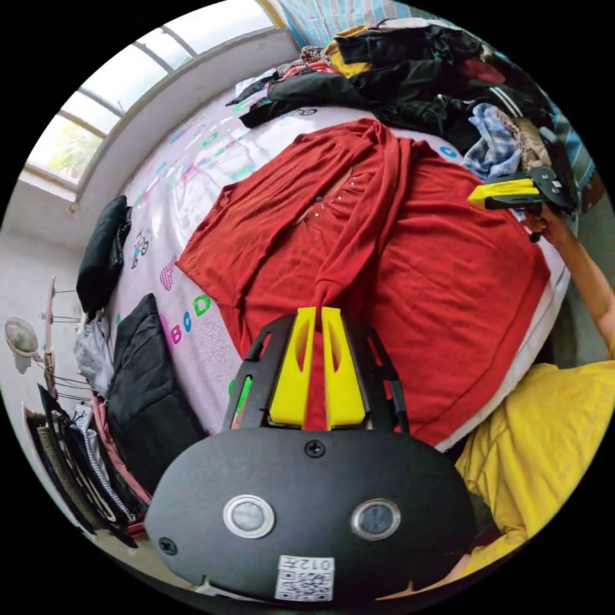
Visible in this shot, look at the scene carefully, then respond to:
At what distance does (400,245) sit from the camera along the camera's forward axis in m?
0.316

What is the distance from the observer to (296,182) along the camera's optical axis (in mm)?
386

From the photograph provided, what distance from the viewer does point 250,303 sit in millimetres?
381

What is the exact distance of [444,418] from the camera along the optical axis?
24.8 cm

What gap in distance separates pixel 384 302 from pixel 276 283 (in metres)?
0.220

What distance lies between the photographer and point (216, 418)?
38.1 centimetres

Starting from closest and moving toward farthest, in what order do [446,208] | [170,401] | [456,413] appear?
[456,413], [446,208], [170,401]

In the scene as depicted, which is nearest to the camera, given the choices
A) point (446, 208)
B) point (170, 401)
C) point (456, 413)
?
point (456, 413)

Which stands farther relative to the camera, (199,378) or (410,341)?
(199,378)

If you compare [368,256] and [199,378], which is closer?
[368,256]

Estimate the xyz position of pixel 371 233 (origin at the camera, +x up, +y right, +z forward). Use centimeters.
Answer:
(15.0, 12.0, 31.4)

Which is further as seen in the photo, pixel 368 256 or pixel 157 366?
pixel 157 366

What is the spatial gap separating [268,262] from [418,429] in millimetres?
465

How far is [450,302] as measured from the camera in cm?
27.6

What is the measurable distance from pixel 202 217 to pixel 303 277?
1.401 ft

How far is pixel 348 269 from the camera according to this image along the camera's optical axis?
0.304 metres

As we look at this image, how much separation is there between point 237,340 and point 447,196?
0.591 metres

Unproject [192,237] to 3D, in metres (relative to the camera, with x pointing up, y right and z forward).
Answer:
(0.221, -0.346, 0.443)

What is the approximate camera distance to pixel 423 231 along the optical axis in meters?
0.304

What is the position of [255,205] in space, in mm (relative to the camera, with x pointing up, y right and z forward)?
(271, -136, 403)

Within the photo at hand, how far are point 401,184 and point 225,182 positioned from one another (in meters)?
0.540

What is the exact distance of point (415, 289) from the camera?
0.987 feet

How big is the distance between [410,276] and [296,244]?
24.1 cm
